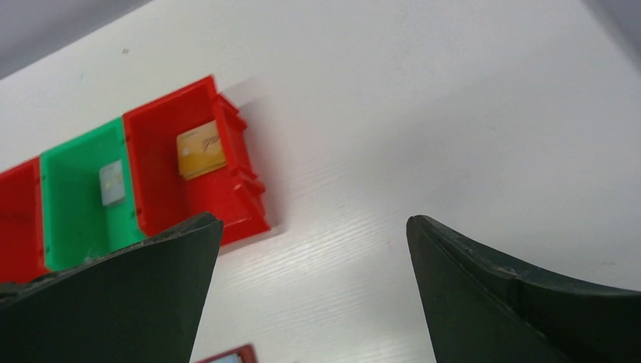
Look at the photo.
Centering the tool tip on the green plastic bin near 90,228 calls for a sideways translation of 29 cm to the left.
Centering the tool tip on the red plastic bin near 223,193 calls for a sideways translation of 12 cm to the left.
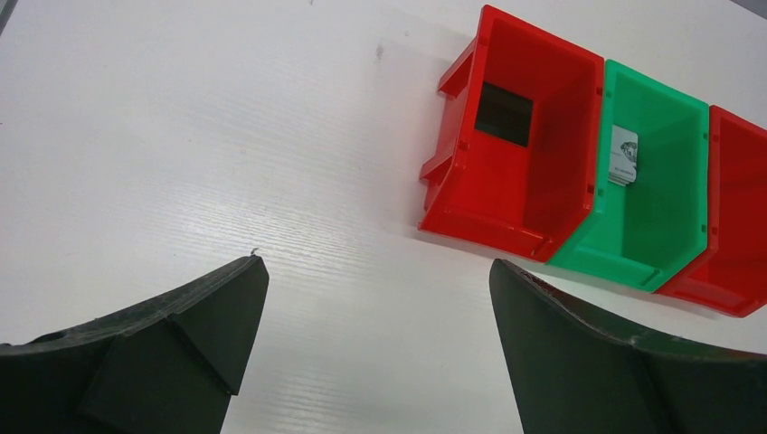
Centering the tool tip on the green plastic bin near 638,239 calls for a sideways translation of 25 cm to the right.
Centering the tool tip on the red plastic bin near 506,174 calls for a sideways translation of 12 cm to the right.
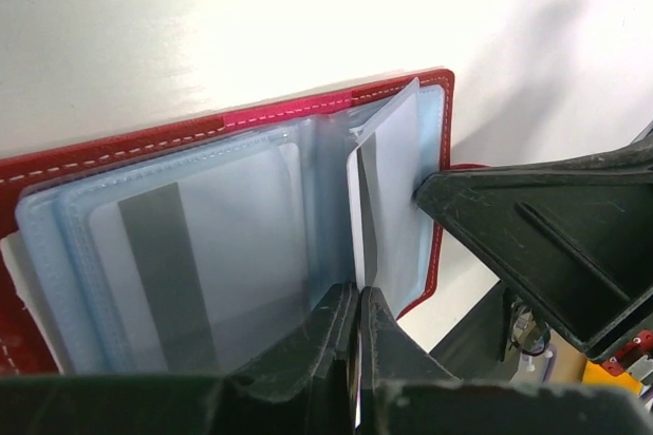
Centering the tool tip on the card holder near 189,247 calls for a sideways translation of 4 cm to the left.
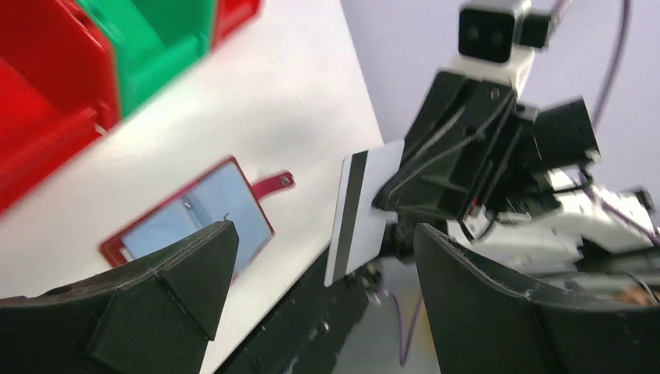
Centering the tool tip on the green plastic bin near 159,31 calls for a sideways translation of 15 cm to the left.
